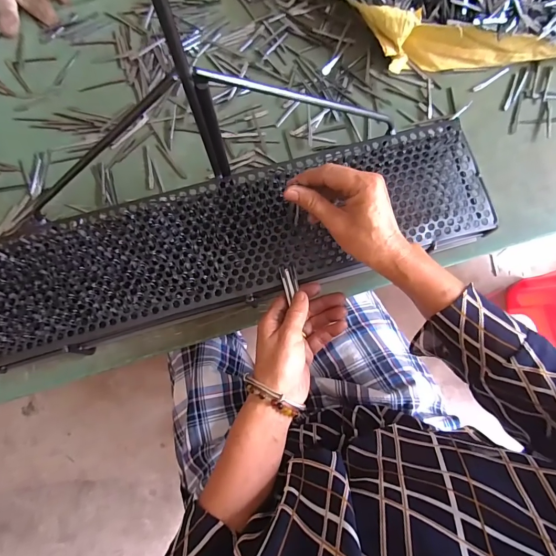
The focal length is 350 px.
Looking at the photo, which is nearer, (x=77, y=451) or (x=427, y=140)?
(x=427, y=140)

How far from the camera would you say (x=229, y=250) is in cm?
39.9

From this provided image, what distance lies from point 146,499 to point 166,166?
95.9cm

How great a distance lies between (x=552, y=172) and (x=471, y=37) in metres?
0.22

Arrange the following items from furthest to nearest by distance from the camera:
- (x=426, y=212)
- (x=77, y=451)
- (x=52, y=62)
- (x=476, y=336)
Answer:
(x=77, y=451), (x=52, y=62), (x=426, y=212), (x=476, y=336)

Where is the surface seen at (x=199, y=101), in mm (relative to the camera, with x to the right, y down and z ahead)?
(-66, -149, 301)

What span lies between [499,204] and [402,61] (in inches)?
9.71

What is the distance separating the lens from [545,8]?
1.545 ft

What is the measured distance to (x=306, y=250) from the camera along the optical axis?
0.40 m

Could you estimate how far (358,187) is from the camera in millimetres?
310

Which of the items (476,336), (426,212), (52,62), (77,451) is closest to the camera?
(476,336)

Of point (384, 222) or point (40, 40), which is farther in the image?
point (40, 40)

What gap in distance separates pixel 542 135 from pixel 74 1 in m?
0.73

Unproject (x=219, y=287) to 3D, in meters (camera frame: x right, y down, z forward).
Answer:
(-0.065, 0.011, 0.391)

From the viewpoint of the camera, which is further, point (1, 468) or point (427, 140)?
point (1, 468)

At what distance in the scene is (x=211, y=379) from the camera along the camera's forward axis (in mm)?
496

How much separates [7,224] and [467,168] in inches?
23.68

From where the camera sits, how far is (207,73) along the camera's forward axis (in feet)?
0.91

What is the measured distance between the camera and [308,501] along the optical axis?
273 millimetres

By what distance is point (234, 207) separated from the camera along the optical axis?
0.41m

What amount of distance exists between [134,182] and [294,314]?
0.31m

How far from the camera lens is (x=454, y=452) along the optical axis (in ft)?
0.96

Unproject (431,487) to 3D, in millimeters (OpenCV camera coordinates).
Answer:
(113, 154, 255)
